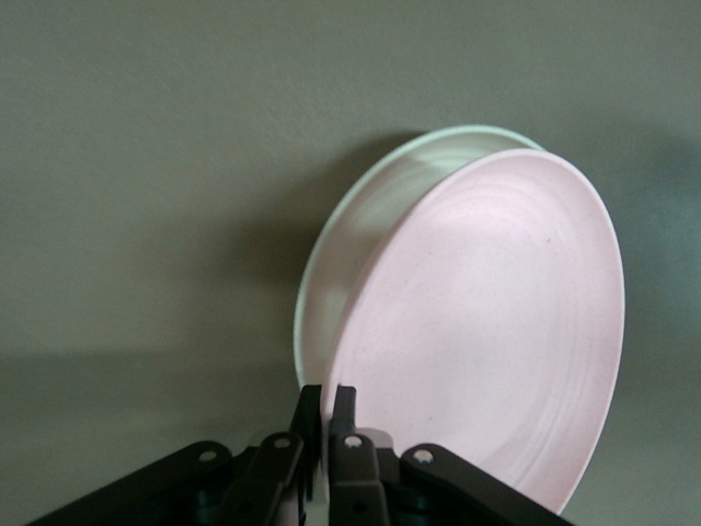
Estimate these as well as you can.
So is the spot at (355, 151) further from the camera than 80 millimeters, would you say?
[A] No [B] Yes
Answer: [B]
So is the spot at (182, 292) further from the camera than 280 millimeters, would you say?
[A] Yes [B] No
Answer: [B]
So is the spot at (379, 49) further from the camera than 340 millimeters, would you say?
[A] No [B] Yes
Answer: [A]
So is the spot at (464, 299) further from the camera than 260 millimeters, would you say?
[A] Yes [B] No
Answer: [B]
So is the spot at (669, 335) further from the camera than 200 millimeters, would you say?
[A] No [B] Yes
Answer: [B]
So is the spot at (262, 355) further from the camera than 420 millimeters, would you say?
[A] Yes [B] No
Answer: [B]
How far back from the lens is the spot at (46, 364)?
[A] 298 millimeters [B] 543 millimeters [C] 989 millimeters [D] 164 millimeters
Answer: [D]
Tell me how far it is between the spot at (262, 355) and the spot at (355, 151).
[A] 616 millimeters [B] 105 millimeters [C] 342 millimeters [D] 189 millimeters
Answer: [B]
